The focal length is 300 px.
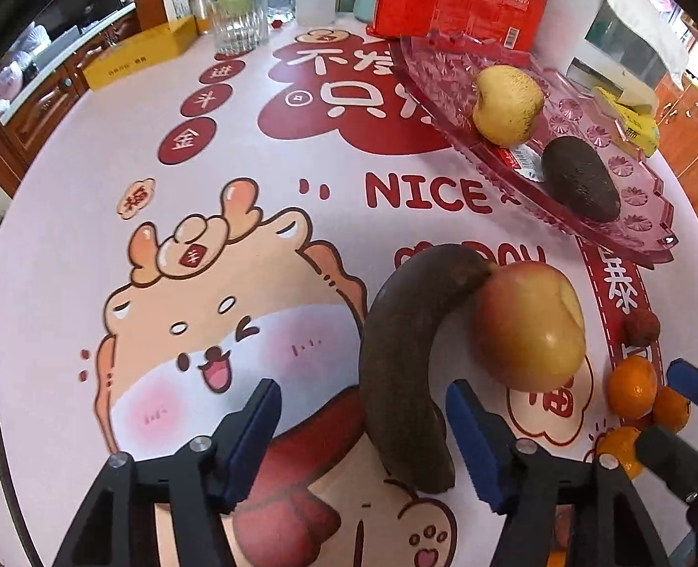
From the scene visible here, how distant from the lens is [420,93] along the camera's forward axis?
144mm

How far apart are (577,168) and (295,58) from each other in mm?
311

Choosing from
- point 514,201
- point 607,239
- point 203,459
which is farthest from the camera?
point 514,201

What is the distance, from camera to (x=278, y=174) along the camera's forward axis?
19.8 centimetres

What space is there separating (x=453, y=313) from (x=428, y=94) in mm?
127

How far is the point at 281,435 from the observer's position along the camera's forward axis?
0.437ft

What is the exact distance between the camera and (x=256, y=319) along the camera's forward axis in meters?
0.16

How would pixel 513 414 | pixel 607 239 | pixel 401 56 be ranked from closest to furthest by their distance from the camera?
pixel 607 239 → pixel 513 414 → pixel 401 56

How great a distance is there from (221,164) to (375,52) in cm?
25.6

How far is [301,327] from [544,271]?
123 millimetres

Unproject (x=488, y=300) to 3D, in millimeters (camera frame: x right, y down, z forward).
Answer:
(64, 7, 129)

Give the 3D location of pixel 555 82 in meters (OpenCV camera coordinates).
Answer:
(0.222, -0.229, 0.222)

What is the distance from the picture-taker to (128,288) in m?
0.16

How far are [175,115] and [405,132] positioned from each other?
0.22 m

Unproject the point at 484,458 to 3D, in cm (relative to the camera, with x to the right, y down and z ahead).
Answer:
(3.9, 4.9, 7.0)

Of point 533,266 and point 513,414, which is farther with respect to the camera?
point 513,414

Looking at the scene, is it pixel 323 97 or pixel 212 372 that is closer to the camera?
pixel 212 372

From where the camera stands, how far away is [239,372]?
0.474 feet

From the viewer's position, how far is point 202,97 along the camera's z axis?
244 millimetres

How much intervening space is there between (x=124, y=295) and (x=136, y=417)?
0.08 m

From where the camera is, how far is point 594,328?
0.550 ft

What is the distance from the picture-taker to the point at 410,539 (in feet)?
0.37

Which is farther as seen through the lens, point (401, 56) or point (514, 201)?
point (514, 201)
